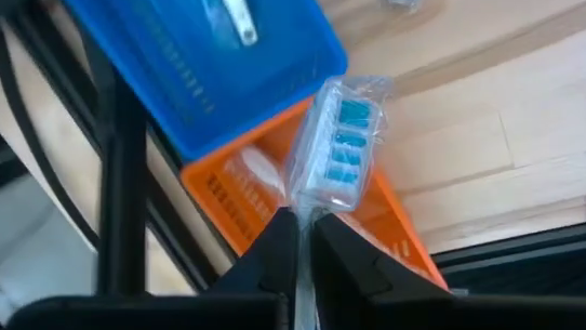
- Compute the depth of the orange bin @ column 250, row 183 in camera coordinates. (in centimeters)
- 26.9 centimeters
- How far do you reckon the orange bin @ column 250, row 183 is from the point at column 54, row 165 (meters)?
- 0.192 meters
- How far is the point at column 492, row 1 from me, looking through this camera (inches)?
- 7.9 inches
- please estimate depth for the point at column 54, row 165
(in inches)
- 12.2 inches
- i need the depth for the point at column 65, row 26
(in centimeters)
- 24.5 centimeters
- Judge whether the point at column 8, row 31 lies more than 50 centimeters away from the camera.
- Nope
